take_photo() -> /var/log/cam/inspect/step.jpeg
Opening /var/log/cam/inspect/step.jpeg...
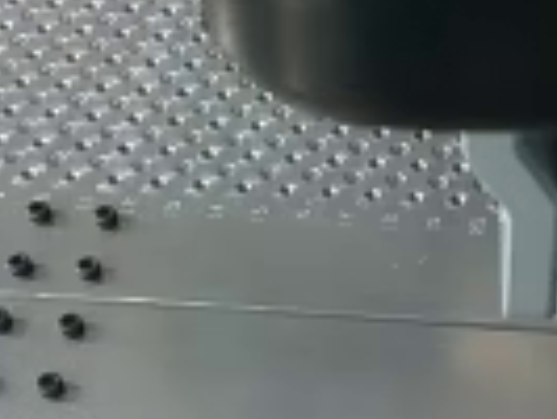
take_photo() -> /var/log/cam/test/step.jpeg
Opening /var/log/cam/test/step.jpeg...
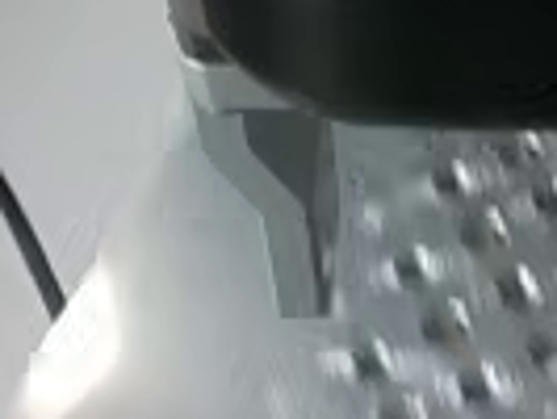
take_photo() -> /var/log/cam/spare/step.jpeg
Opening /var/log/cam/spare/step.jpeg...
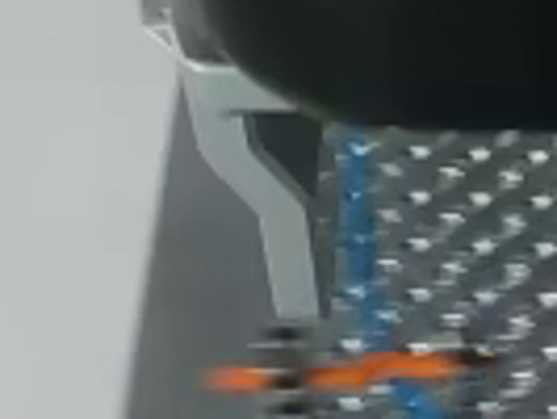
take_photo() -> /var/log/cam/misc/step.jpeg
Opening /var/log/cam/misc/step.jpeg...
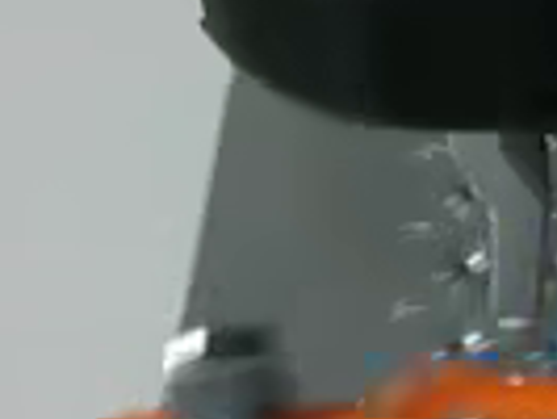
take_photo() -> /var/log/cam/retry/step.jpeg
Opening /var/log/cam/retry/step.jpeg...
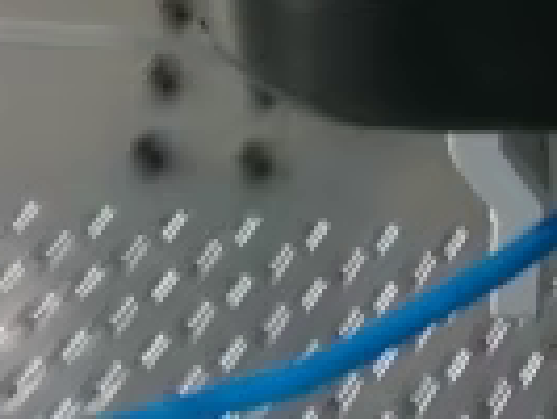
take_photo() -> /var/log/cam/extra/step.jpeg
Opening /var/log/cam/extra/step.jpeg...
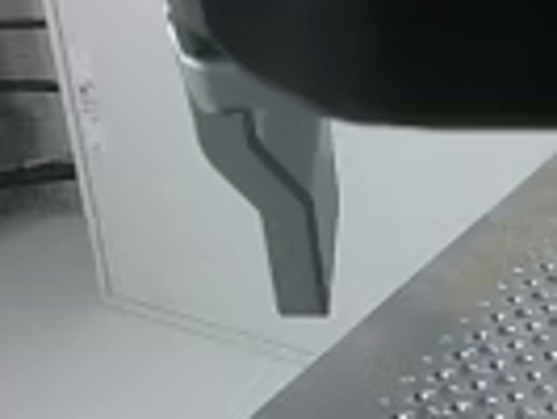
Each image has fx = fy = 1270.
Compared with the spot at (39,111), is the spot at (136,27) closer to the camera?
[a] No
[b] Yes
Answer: b
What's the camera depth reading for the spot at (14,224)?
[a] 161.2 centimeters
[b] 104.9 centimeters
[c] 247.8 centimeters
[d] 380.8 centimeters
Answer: c
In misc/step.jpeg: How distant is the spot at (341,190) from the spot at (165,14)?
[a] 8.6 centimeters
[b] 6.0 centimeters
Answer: a
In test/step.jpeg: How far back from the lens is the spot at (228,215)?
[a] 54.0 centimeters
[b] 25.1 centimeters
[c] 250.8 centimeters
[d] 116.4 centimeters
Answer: b
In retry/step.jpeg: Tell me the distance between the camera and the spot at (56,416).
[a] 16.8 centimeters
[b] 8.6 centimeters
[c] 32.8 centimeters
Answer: c
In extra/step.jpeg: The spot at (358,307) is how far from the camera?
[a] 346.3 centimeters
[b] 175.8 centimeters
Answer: b
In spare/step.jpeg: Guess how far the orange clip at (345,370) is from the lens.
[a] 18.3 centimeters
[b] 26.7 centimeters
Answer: a
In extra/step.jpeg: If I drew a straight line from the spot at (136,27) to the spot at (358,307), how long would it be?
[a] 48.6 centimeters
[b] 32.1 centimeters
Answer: a
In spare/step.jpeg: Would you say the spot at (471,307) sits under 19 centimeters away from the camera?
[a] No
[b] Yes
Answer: a
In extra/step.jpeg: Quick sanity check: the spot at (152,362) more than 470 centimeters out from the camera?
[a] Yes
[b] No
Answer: b
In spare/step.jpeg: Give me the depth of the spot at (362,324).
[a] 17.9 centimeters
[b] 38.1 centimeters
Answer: b
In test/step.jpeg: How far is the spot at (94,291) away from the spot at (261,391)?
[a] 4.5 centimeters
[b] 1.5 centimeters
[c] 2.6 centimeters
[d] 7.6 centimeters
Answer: a
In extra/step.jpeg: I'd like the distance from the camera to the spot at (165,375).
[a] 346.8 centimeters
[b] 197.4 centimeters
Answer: b
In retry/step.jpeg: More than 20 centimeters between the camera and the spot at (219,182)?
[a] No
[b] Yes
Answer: b
